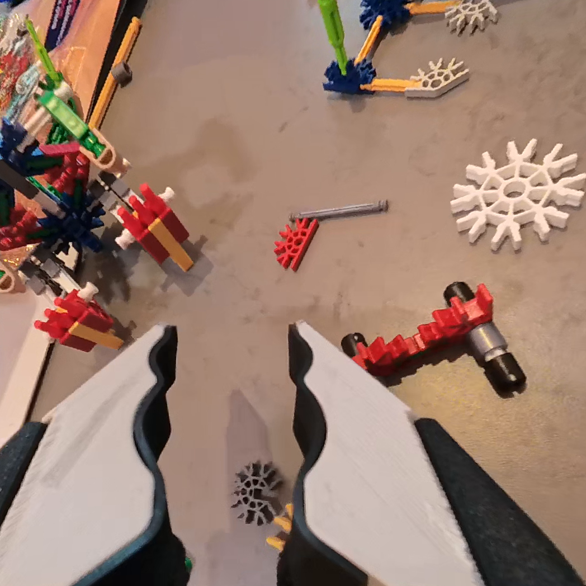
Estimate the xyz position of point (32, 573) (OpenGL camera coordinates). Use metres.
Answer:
(-0.037, -0.040, -0.054)

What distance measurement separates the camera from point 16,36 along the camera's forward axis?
0.381 metres

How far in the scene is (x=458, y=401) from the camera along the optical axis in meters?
0.151

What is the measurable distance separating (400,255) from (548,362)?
0.062 m

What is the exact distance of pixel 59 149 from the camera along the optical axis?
0.204 meters

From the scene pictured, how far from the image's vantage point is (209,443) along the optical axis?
176 mm

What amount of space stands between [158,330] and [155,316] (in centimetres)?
10.0

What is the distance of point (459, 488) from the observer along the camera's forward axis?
7.7 centimetres

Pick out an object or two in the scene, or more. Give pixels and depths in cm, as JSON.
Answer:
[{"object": "small grey connector", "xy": [255, 491], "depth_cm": 15.8}]

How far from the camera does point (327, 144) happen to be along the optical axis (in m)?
0.219

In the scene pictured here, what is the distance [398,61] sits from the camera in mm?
222

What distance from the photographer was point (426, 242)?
7.09 inches

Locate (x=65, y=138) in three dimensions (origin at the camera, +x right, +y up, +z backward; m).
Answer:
(-0.143, 0.092, -0.286)
